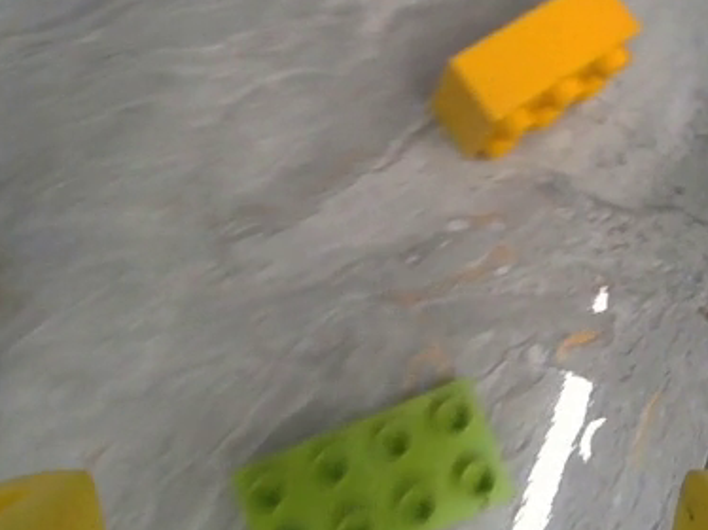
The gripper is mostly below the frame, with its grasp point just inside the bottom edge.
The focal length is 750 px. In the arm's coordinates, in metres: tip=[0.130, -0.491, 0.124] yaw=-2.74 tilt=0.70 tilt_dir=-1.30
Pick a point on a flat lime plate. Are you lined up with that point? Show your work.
Flat lime plate: pixel (371, 485)
Where the gripper would land, going straight down: (346, 471)
Offset right in the image ≈ 0.006 m
Offset up in the image ≈ -0.004 m
Image right, in the arm's axes = (cos(yaw), sin(yaw)) = (cos(-2.74), sin(-2.74)) = (-0.920, -0.391)
Image up, in the arm's axes = (-sin(yaw), cos(yaw)) = (0.391, -0.920)
Move = offset right × image right + offset up × image up = 0.006 × (-0.920, -0.391) + (-0.004) × (0.391, -0.920) = (-0.007, 0.001) m
Target = tip + move = (0.130, -0.491) + (-0.007, 0.001) = (0.123, -0.490) m
Distance to move = √((-0.007)² + 0.001²) = 0.007 m
Lined up (within 0.02 m)? 0.007 < 0.02, so yes
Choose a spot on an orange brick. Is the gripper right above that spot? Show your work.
Orange brick: pixel (538, 63)
Where the gripper would land, going straight down: (346, 471)
Offset right in the image ≈ 0.044 m
Offset up in the image ≈ 0.096 m
Image right, in the arm's axes = (cos(yaw), sin(yaw)) = (cos(-2.74), sin(-2.74)) = (-0.920, -0.391)
Image up, in the arm's axes = (-sin(yaw), cos(yaw)) = (0.391, -0.920)
Move = offset right × image right + offset up × image up = 0.044 × (-0.920, -0.391) + 0.096 × (0.391, -0.920) = (-0.003, -0.106) m
Target = tip + move = (0.130, -0.491) + (-0.003, -0.106) = (0.127, -0.597) m
Distance to move = √((-0.003)² + (-0.106)²) = 0.106 m
Lined up (within 0.02 m)? 0.106 ≥ 0.02, so no
